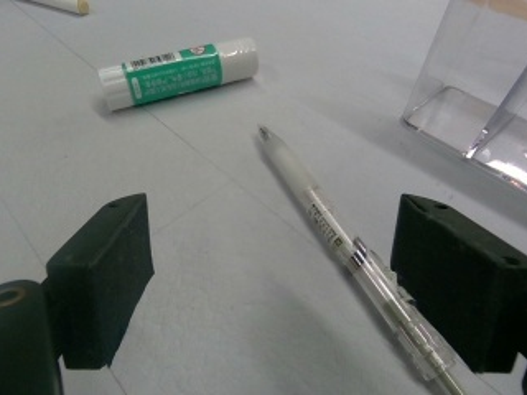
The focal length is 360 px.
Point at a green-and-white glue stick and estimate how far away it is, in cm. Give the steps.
Location: (175, 73)
Edge pixels: (103, 91), (258, 52)
Apparent size = sqrt((258 - 103)^2 + (91 - 52)^2) = 160 px
True size ≈ 9.8 cm
Depth = focal length * true size / apparent size = 360 * 9.8 / 160 = 22.1 cm
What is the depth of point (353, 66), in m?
0.252
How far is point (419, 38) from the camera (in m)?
0.278
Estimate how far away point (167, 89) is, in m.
0.214
